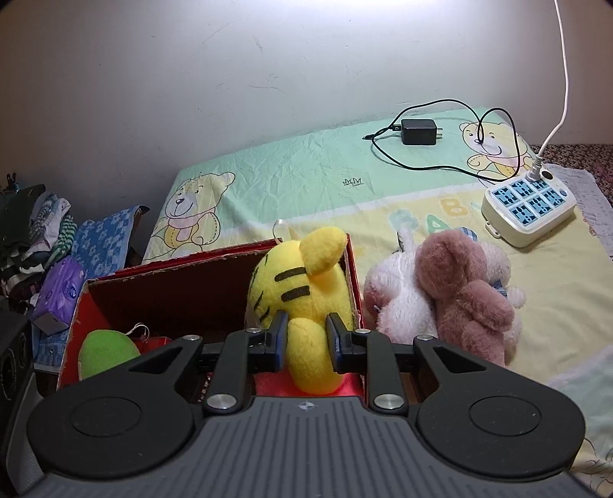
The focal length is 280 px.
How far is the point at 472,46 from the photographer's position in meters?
0.41

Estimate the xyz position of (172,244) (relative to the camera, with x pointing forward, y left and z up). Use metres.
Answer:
(0.450, 0.230, 0.007)

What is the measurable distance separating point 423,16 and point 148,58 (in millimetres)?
546

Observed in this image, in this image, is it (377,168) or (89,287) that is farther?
(377,168)

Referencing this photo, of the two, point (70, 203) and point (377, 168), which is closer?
point (377, 168)

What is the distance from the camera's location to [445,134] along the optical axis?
487 millimetres

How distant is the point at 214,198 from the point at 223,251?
30.2 cm

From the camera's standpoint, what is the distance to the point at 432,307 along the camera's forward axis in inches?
8.88

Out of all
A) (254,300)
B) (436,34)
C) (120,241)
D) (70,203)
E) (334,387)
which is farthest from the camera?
(70,203)

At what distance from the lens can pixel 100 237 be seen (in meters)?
0.56

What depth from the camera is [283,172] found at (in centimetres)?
50.5

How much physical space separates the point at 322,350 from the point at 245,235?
324 mm

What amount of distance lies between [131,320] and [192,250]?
16.5 centimetres

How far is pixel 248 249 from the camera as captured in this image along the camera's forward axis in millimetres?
231

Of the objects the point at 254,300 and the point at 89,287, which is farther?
the point at 89,287

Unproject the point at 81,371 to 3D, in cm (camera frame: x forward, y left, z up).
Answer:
(18.4, 21.1, -11.4)

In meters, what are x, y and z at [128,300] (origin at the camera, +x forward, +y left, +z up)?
(0.266, 0.198, -0.057)

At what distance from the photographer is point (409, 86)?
0.50m

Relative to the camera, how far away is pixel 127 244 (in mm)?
511

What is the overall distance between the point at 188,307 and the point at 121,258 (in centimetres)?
33.2

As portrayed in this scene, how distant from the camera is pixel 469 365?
0.225 feet

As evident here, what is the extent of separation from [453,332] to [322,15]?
53.4 centimetres

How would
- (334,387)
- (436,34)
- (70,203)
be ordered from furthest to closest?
(70,203) > (436,34) > (334,387)
